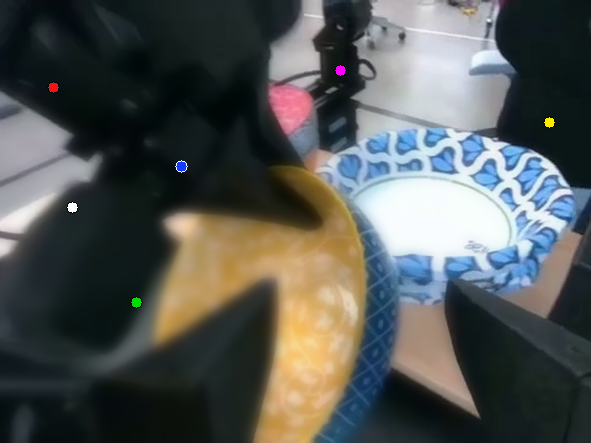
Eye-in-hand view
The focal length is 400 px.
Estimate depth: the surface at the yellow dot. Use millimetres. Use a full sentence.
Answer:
Along the camera's viewing axis, the surface at the yellow dot is 585 millimeters out.
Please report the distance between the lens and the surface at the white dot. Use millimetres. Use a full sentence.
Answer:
The camera sees the surface at the white dot at a depth of 103 millimeters.
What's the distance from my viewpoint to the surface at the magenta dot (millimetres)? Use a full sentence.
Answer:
Relative to the camera, the surface at the magenta dot sits at a depth of 677 millimeters.
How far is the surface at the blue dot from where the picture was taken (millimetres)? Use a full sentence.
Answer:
The surface at the blue dot appears at a camera distance of 130 millimeters.
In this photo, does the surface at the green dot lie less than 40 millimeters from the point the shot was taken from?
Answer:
no
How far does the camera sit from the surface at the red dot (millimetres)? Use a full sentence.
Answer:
In camera coordinates, the surface at the red dot has a depth of 120 millimeters.
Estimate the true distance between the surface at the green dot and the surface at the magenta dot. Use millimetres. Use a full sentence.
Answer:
From the surface at the green dot to the surface at the magenta dot it is 647 millimeters.
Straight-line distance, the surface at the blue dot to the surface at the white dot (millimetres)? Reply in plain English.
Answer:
Straight-line distance, the surface at the blue dot to the surface at the white dot: 36 millimeters.
